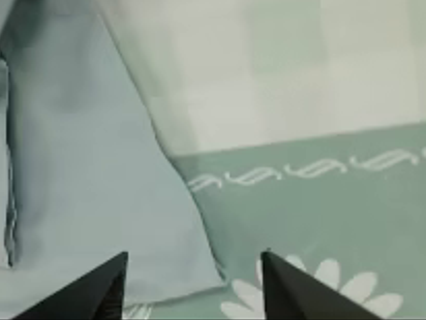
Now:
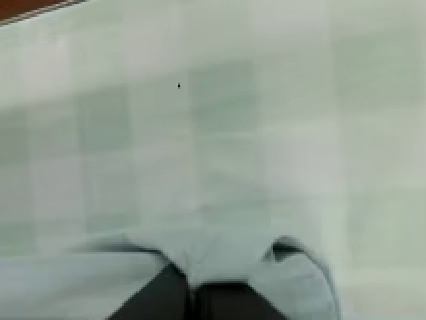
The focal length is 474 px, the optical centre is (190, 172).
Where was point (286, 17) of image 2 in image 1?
out of view
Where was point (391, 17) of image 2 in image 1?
out of view
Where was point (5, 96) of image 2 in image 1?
out of view
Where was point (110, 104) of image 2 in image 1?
out of view
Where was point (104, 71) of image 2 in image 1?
out of view
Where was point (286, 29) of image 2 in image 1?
out of view
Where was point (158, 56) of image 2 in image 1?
out of view
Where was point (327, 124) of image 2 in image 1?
out of view
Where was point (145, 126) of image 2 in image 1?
out of view
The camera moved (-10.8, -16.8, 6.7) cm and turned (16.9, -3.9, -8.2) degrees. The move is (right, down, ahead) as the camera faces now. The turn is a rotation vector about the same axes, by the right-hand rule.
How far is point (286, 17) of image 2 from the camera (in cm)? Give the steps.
Match in image 1: out of view, so can't triangulate
Depth: about 24.5 cm
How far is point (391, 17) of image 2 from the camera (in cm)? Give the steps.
Match in image 1: out of view, so can't triangulate
Depth: about 22.6 cm
